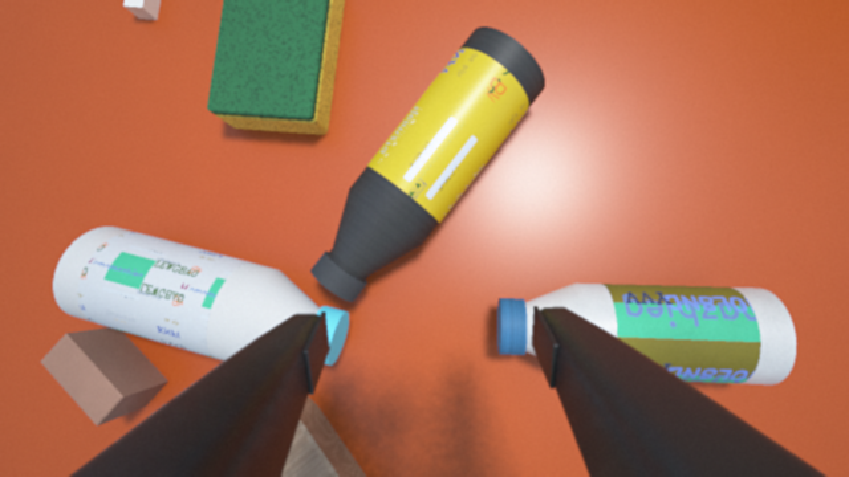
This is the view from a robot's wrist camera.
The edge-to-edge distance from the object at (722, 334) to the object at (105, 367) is 0.208 metres.
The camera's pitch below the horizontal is 82 deg.
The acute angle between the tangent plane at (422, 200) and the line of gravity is 55 deg.
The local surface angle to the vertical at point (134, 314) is 66 deg.
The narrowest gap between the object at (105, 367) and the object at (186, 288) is 0.009 metres.
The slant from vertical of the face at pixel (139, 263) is 57 deg.
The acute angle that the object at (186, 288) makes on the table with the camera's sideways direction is 14 deg.
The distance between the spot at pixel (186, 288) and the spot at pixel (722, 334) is 0.263 metres.
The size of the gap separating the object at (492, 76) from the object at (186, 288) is 0.006 metres.
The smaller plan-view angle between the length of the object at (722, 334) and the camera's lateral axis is 1 deg.
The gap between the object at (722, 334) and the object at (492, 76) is 0.052 metres.
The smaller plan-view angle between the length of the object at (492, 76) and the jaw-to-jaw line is 50 deg.
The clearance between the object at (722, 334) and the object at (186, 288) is 0.084 metres.
